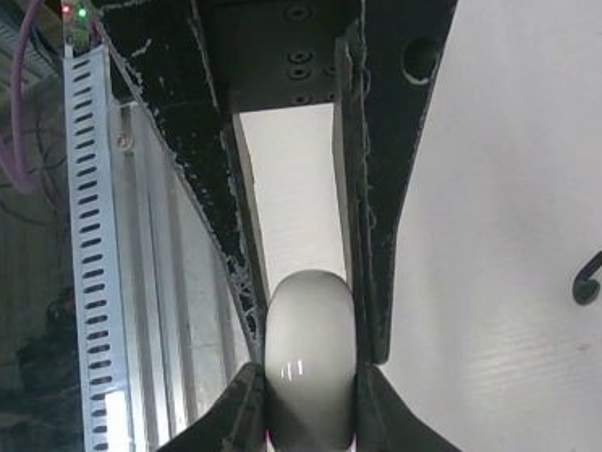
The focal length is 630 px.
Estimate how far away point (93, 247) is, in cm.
44.9
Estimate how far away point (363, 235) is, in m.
0.15
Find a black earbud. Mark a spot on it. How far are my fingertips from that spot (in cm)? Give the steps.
Where the fingertips would meet: pixel (313, 375), depth ≈ 14.9 cm
Black earbud: pixel (585, 287), depth ≈ 33.9 cm
Ahead = object depth − fingertip depth = 33.9 − 14.9 = 19.0 cm
Right of the fingertips ≈ 14.4 cm
Down from the fingertips ≈ -2.5 cm
Distance = √(ahead² + right² + down²) = √(19.0² + 14.4² + (-2.5)²) = 24.0 cm
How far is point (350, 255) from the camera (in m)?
0.15
